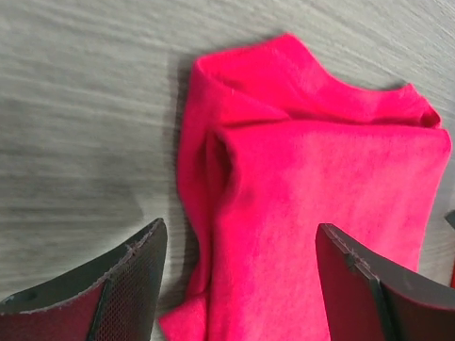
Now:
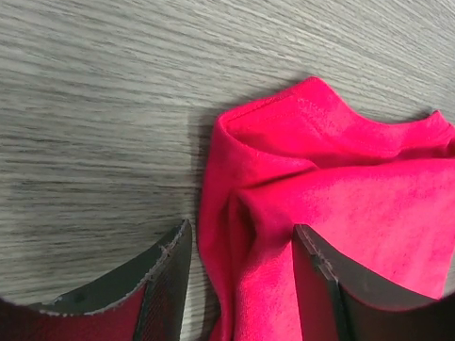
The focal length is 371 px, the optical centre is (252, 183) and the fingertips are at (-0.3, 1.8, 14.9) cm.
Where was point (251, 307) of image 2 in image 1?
[230, 247]
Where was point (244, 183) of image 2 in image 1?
[221, 121]
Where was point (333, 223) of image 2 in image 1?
[308, 173]
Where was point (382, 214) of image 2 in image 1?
[356, 171]
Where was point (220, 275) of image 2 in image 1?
[198, 213]
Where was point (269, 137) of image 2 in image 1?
[246, 84]
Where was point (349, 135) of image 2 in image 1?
[324, 94]
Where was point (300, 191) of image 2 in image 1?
[275, 137]
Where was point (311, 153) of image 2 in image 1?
[286, 106]
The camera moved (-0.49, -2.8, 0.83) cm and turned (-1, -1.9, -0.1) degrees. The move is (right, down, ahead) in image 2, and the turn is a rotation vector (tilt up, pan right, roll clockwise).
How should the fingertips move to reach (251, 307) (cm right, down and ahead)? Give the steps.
In image 1: (230, 247)
Lens distortion: small
With the camera's turn undone = (230, 247) rotated by (1, 1.9, 0.1) degrees = (242, 240)
Parallax in y = 240 - 307 = -67 px
Pixels from centre = 240 - 183 = 57 px
Depth = (focal length * move down - pixels from centre * move ahead) / parallax = (371 * (-2.8) - 57 * 0.83) / (-67) = (-1038.8 - 47.31) / (-67) = -1086.11 / (-67) = 16.2 cm
Right of the camera = (x - centre x) * depth / focal length = (251 - 252) * 16.2 / 371 = 0.0 cm
Down from the camera = (y - centre y) * depth / focal length = (307 - 183) * 16.2 / 371 = 5.4 cm
Offset = (right, down, depth) - fingertips = (0.0, 5.4, 16.2) - (-0.3, 1.8, 14.9) = (0.3, 3.6, 1.3) cm
Between the fingers? no
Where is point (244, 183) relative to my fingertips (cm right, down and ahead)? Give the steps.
In image 1: (221, 121)
Lens distortion: small
With the camera's turn undone = (221, 121) rotated by (1, 1.9, 0.1) degrees = (233, 114)
Parallax in y = 114 - 183 = -69 px
Pixels from centre = 114 - 183 = -69 px
Depth = (focal length * move down - pixels from centre * move ahead) / parallax = (371 * (-2.8) - (-69) * 0.83) / (-69) = (-1038.8 - (-57.27)) / (-69) = -981.53 / (-69) = 14.2 cm
Right of the camera = (x - centre x) * depth / focal length = (244 - 252) * 14.2 / 371 = -0.3 cm
Down from the camera = (y - centre y) * depth / focal length = (183 - 183) * 14.2 / 371 = 0.0 cm
Offset = (right, down, depth) - fingertips = (-0.3, 0.0, 14.2) - (-0.3, 1.8, 14.9) = (0.0, -1.8, -0.7) cm
Between the fingers? maybe
